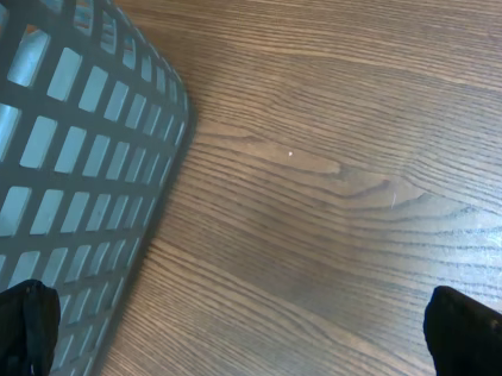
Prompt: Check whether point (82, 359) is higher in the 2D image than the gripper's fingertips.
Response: no

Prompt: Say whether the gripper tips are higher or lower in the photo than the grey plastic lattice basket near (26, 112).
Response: lower

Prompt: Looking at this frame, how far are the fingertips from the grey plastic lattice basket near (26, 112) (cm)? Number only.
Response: 13.9

